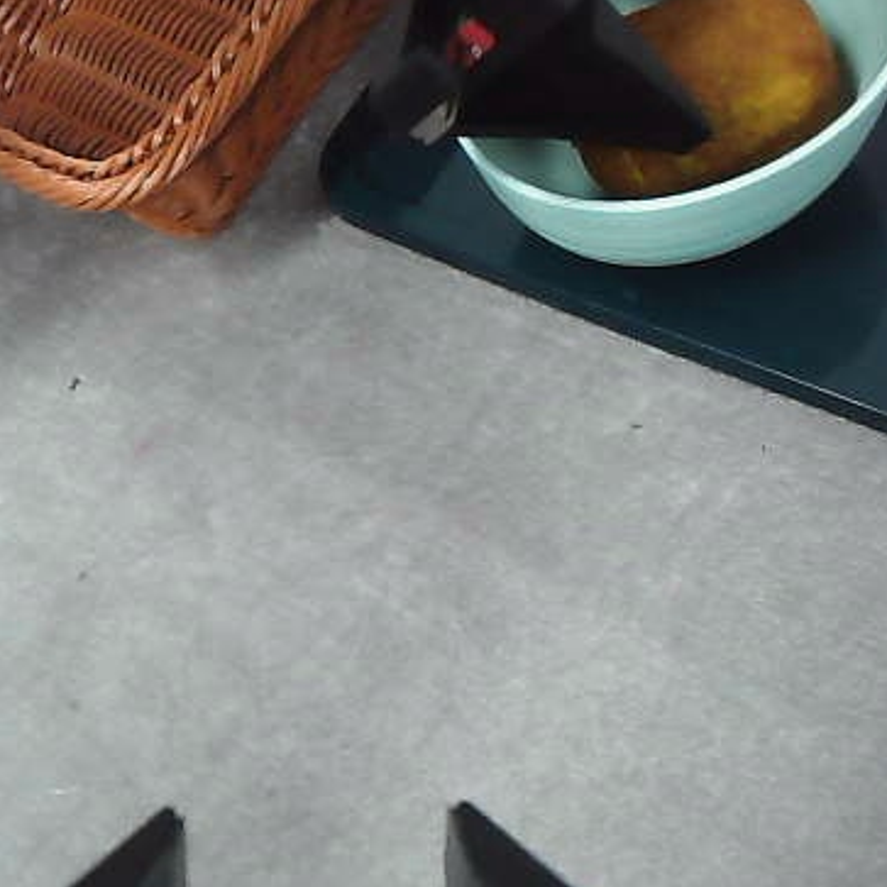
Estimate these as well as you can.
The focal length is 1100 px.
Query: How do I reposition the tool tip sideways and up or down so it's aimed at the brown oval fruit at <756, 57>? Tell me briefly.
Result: 11.5 cm to the right and 9.4 cm up, roughly.
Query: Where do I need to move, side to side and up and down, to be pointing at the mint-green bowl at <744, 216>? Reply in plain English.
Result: Needs 10.8 cm to the right and 5.6 cm up to point at the mint-green bowl at <744, 216>.
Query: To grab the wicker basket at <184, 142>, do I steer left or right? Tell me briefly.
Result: Left, as far as I can tell.
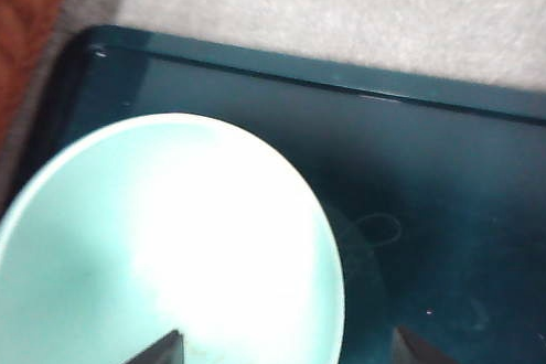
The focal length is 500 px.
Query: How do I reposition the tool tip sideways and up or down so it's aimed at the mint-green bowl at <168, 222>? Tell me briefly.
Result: 4.9 cm to the left and 0.0 cm up, roughly.
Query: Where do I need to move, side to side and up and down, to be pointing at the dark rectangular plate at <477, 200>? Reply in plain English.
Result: Needs 7.0 cm to the right and 1.5 cm up to point at the dark rectangular plate at <477, 200>.
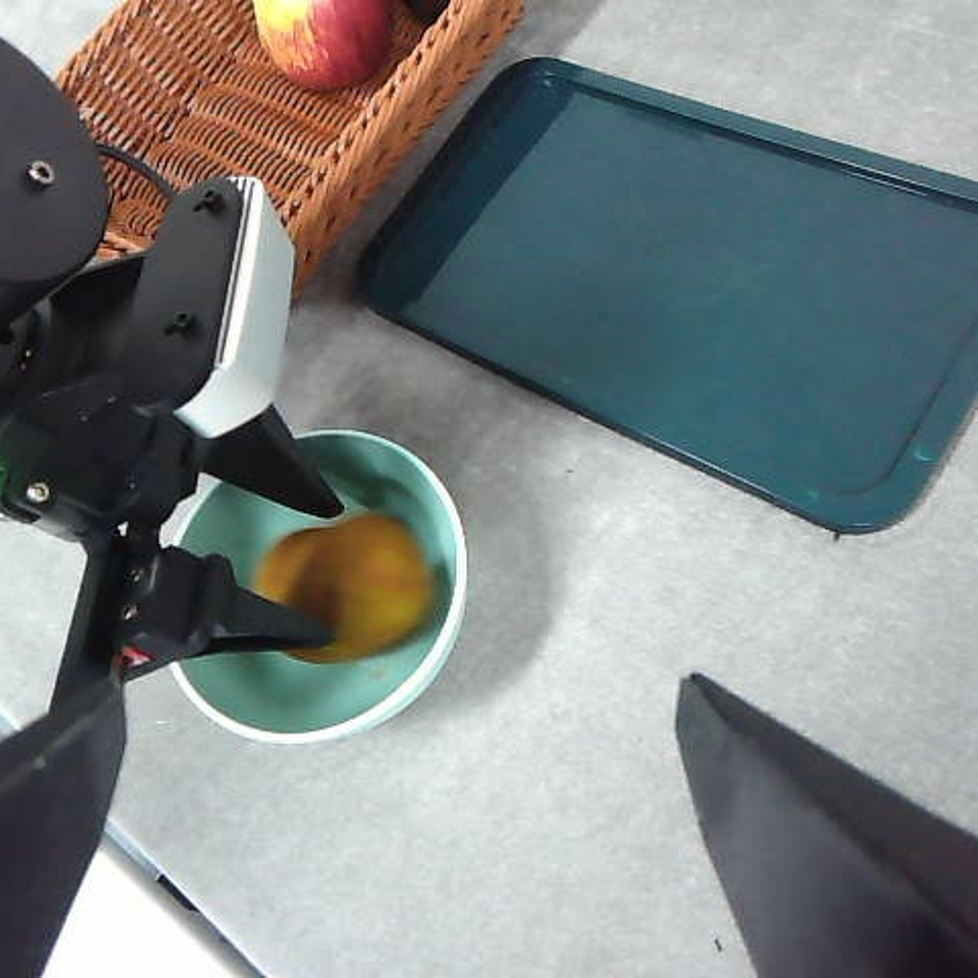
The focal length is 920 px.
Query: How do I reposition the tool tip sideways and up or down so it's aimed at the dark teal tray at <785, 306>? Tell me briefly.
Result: 15.9 cm to the right and 0.3 cm up, roughly.
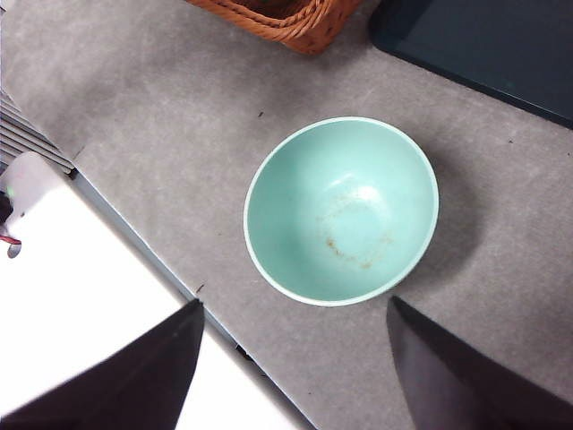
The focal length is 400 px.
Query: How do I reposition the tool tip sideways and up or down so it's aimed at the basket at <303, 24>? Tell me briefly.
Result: 0.6 cm to the right and 9.3 cm up, roughly.
